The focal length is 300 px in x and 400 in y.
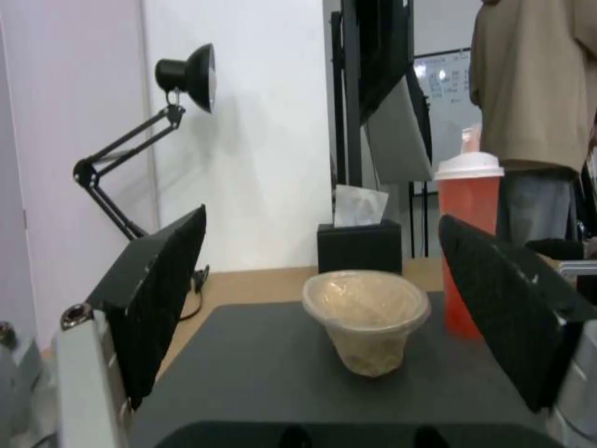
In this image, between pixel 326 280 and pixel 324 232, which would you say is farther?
pixel 324 232

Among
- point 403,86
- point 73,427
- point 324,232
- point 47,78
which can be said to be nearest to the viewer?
point 73,427

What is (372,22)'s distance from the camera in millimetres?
931

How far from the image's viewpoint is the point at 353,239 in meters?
0.719

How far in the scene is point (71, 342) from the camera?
0.066 metres

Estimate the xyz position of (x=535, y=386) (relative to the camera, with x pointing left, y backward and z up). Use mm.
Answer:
(-66, -81, -33)

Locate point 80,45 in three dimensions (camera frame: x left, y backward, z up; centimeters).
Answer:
(63.4, -87.4, 39.5)

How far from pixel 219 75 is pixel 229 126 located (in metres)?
0.115

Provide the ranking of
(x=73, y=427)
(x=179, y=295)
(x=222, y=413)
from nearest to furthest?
1. (x=73, y=427)
2. (x=179, y=295)
3. (x=222, y=413)

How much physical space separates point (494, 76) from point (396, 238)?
0.844 metres

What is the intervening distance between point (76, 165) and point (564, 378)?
0.882 m

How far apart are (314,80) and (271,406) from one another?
0.707 metres

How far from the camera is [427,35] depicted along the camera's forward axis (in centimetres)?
266.2

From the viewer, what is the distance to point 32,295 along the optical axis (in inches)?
36.43

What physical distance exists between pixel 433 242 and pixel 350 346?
2.732m

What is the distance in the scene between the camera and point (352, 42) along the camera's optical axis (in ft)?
3.139

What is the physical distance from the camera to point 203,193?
91.1cm

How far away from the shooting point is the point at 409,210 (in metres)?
2.822

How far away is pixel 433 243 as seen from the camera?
278.4cm

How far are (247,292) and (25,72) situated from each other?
84.5 cm

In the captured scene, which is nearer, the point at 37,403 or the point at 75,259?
the point at 37,403

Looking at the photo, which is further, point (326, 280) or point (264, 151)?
point (264, 151)

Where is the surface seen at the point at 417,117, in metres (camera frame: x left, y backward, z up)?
(-0.733, -1.816, 0.488)
